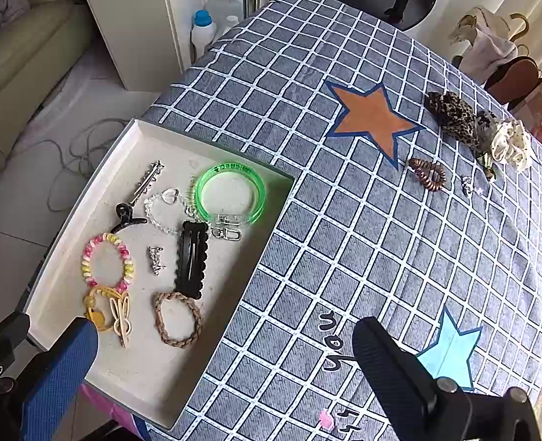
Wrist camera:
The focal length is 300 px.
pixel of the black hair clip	191,259
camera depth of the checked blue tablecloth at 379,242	0.349 m
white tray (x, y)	69,252
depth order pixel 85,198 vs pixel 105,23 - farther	Pixel 105,23
